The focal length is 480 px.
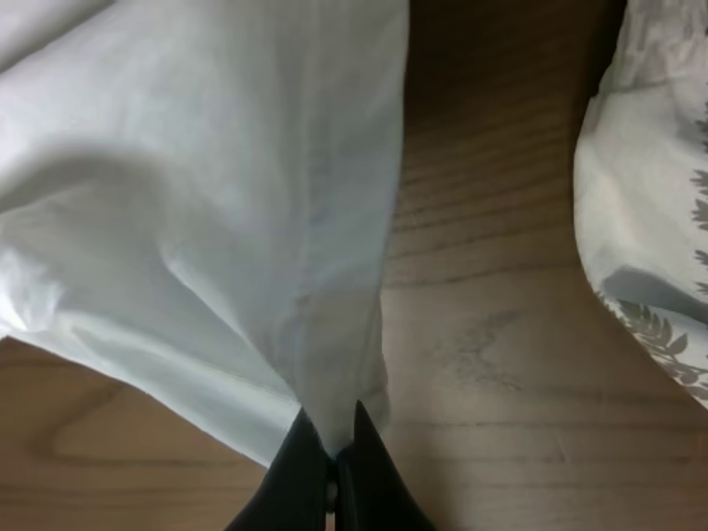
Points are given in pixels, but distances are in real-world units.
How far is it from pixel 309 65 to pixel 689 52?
0.347 feet

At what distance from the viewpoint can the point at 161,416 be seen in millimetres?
233

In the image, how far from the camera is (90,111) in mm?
175

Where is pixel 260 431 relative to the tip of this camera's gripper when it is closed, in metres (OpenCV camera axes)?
(-0.036, 0.038, 0.112)

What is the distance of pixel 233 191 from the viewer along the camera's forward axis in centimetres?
17.9

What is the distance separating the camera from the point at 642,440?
20.0cm

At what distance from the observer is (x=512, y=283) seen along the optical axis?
179mm

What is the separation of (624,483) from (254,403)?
163mm

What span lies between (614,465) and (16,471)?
0.315 meters

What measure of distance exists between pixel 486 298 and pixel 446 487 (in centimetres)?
10.1

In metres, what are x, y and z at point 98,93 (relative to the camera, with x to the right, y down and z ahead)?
(-0.095, -0.064, 0.172)

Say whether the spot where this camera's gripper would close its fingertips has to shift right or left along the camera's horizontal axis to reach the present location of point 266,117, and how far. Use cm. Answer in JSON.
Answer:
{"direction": "left", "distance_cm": 2.6}

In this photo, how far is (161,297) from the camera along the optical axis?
0.197m

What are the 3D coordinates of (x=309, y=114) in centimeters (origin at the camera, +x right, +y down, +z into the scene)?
(-1.6, -5.2, 16.4)

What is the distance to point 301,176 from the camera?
172 mm

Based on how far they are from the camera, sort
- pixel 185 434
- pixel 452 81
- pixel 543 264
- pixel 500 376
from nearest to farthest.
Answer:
pixel 452 81 → pixel 543 264 → pixel 500 376 → pixel 185 434

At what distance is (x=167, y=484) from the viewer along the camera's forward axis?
0.254 meters

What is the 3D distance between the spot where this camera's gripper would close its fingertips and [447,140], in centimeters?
10.7

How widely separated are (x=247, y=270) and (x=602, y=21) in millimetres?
143

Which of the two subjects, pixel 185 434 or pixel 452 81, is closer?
pixel 452 81

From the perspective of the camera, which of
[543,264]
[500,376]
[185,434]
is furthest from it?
[185,434]

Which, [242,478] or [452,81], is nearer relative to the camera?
[452,81]

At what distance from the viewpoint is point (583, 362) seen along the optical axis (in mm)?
189

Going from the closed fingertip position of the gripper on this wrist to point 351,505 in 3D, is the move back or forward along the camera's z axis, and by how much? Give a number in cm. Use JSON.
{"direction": "back", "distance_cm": 3.5}

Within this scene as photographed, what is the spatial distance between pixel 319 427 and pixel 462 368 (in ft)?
0.422

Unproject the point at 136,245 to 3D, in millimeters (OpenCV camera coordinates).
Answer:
(-90, -8, 193)
